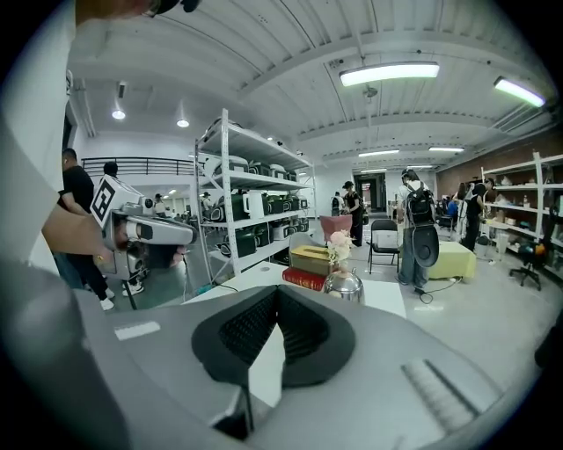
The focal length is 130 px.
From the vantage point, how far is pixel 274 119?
2.219 metres

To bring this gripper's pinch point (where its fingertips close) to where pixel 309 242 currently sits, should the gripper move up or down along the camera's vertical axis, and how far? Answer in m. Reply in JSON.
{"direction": "down", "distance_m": 0.219}

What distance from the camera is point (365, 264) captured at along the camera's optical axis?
6.547 ft

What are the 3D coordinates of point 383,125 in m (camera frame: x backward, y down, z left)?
(-1.921, -1.906, -2.108)

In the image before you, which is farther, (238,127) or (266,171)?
(266,171)

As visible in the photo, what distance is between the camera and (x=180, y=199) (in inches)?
215.91

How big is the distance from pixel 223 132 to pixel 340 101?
7.193ft

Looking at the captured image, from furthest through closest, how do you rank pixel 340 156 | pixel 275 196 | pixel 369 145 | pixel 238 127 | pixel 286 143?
pixel 340 156
pixel 369 145
pixel 286 143
pixel 275 196
pixel 238 127

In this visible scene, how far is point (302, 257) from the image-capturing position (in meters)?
0.606

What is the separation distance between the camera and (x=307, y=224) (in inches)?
93.43

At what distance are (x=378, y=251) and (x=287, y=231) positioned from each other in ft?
4.593

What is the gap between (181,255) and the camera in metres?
0.196

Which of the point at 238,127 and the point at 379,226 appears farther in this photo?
the point at 379,226

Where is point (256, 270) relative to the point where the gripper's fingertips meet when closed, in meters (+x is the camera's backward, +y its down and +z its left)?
(-0.683, 0.262, 0.136)

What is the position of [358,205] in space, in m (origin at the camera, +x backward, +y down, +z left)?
(-2.642, -0.316, -1.727)

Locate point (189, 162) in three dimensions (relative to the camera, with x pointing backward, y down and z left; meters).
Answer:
(-5.642, -2.899, 4.513)

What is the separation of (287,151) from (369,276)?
2.125m

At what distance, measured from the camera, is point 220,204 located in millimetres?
1141

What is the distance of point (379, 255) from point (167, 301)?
3309 mm

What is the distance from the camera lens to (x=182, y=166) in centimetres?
542.6

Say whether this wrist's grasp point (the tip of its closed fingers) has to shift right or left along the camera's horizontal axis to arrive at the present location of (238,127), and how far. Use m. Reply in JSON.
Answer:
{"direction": "left", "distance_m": 0.359}

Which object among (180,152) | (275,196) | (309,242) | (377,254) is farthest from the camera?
(180,152)

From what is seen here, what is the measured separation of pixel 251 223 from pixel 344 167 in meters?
4.588

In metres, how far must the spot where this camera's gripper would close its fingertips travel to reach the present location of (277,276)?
0.648

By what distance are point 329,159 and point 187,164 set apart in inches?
256.88

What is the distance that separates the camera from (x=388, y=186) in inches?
160.10
